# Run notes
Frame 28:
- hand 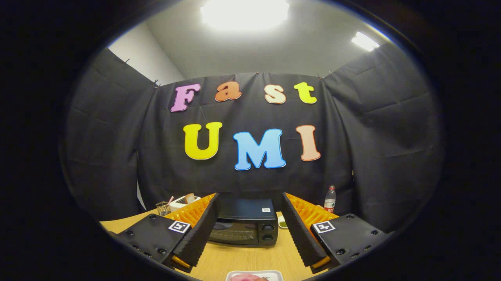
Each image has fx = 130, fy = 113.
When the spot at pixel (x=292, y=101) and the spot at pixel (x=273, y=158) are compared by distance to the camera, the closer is the spot at pixel (x=273, y=158).
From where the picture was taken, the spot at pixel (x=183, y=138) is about 91.6 centimetres away.
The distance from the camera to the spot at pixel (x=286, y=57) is 187.5 centimetres.
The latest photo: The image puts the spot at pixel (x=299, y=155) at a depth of 88.4 centimetres.
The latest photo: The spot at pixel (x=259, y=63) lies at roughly 211.0 centimetres from the camera.
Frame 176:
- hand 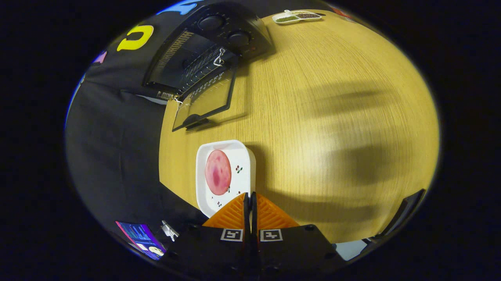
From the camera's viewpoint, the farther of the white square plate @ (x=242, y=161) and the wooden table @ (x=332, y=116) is the white square plate.
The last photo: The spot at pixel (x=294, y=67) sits 15.9 centimetres from the camera.
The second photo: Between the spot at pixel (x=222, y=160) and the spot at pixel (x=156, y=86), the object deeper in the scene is the spot at pixel (x=156, y=86).
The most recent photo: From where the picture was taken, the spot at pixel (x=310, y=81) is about 14.7 centimetres away.
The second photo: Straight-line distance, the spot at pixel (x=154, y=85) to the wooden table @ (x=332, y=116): 43.8 centimetres.
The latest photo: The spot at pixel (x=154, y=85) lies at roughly 25.1 centimetres from the camera.
